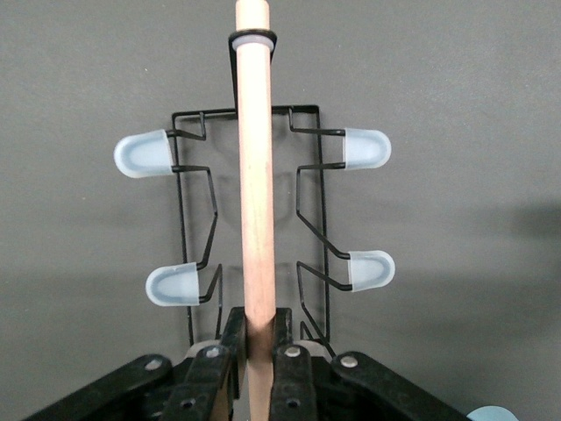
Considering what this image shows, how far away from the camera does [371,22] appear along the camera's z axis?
12.50 inches

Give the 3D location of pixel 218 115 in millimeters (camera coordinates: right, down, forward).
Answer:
(-60, -92, 314)

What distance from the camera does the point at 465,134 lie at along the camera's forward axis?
0.336m

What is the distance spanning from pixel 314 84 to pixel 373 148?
18.0 centimetres

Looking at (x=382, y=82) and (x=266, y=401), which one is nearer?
(x=266, y=401)

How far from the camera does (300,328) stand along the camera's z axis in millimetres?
341

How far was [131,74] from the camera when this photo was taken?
0.998 feet

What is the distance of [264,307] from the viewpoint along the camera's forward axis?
0.144 m

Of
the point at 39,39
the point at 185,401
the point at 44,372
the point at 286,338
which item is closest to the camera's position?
the point at 185,401

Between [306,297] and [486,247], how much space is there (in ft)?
0.636

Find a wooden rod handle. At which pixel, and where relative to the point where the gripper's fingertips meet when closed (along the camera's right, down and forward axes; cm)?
(255, 175), offset (-0.1, -7.8, -2.6)

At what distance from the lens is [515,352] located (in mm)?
364

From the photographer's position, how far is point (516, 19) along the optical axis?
1.078ft

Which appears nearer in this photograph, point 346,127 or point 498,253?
point 346,127

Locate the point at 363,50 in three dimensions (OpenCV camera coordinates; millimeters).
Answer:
(76, -155, 319)

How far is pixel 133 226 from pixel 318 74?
0.736 feet

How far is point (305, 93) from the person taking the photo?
31.9 centimetres

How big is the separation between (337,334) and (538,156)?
0.900ft
